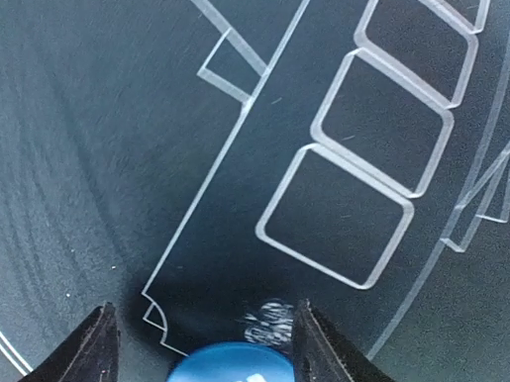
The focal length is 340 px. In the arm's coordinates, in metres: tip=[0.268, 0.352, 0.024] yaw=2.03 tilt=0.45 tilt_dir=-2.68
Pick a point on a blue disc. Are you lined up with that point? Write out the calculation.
Blue disc: pixel (226, 364)
Going straight down, the gripper lands at: (206, 312)
Offset right in the image ≈ 0.007 m
Offset up in the image ≈ -0.018 m
Image right, in the arm's axes = (cos(yaw), sin(yaw)) = (cos(2.03), sin(2.03)) = (-0.443, 0.896)
Image up, in the arm's axes = (-sin(yaw), cos(yaw)) = (-0.896, -0.443)
Move = offset right × image right + offset up × image up = 0.007 × (-0.443, 0.896) + (-0.018) × (-0.896, -0.443) = (0.013, 0.014) m
Goal = tip + move = (0.268, 0.352) + (0.013, 0.014) = (0.281, 0.366) m
Distance to move = √(0.013² + 0.014²) = 0.019 m
Lined up (within 0.02 m)? 0.019 < 0.02, so yes
